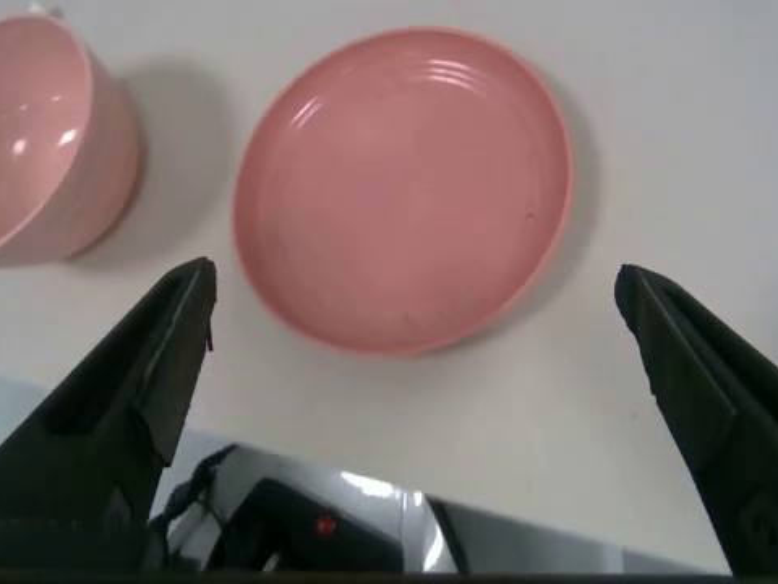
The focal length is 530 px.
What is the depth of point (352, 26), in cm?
33.0
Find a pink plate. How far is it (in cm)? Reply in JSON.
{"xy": [402, 197], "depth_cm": 29.0}
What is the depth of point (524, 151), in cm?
27.7
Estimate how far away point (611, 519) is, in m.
0.23
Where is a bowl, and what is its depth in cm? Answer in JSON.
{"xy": [13, 151], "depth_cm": 35.5}
